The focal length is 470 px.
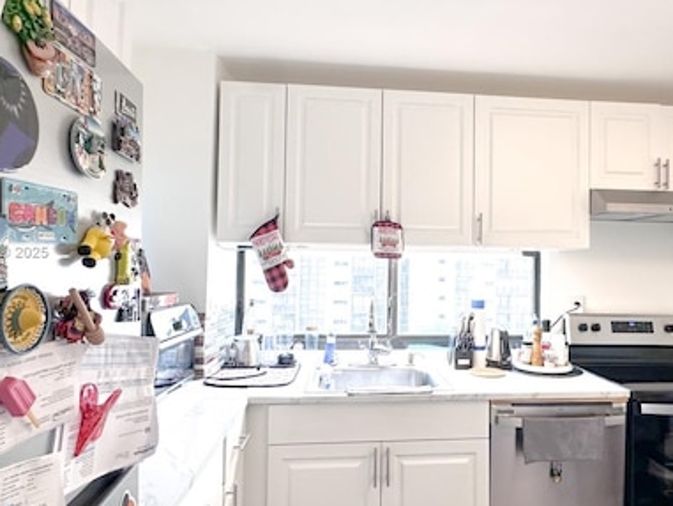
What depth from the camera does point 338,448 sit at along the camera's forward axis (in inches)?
74.0

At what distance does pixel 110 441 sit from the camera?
2.44ft

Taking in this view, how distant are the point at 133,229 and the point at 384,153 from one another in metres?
1.48

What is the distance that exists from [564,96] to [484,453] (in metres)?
1.86

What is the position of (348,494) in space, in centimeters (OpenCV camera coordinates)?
(6, 96, 187)

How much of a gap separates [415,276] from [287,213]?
86cm

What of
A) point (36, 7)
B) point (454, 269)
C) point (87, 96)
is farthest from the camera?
point (454, 269)

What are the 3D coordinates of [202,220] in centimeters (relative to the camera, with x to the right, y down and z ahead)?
(-57, -14, 216)

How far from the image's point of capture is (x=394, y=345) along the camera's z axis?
2613 mm

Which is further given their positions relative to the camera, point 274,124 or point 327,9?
point 274,124

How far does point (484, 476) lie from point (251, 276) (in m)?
1.53

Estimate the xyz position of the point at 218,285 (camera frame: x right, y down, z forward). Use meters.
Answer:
(-0.54, 0.15, 2.30)

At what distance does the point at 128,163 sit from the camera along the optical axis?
0.89 metres

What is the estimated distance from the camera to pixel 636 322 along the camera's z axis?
7.67ft

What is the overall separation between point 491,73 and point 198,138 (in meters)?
1.41

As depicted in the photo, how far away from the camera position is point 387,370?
2.33m

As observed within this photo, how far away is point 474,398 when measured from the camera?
74.0 inches

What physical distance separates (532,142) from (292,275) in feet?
4.66

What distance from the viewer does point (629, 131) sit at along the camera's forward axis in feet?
7.25

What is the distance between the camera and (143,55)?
7.20ft

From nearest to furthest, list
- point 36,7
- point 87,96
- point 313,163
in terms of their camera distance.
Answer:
point 36,7 < point 87,96 < point 313,163

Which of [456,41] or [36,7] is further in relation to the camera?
[456,41]

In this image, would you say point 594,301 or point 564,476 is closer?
point 564,476
